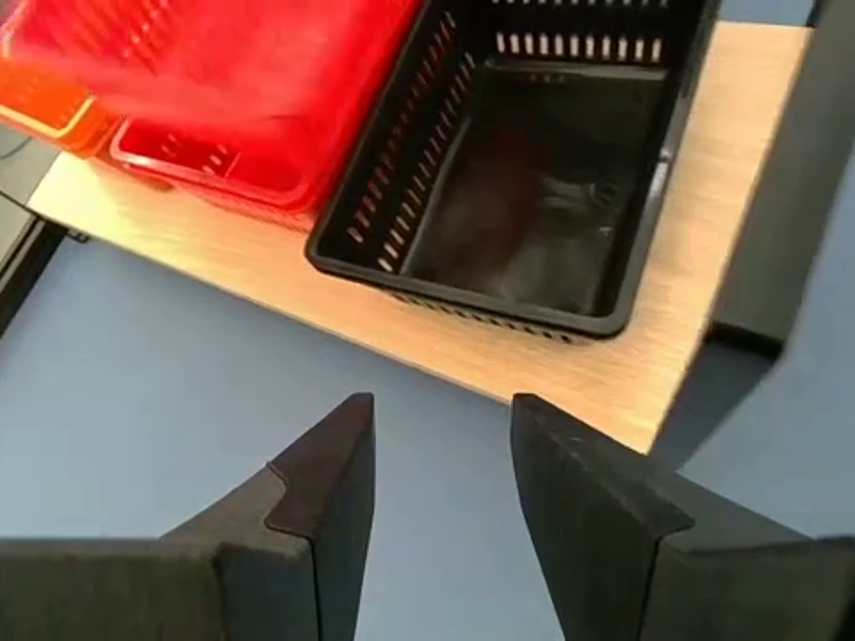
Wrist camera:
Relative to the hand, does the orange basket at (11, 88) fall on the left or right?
left
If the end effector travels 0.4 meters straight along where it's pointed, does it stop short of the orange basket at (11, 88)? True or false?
false
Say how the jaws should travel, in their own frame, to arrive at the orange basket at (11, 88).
0.231 meters left, then 0.072 meters up, then 0.261 meters forward
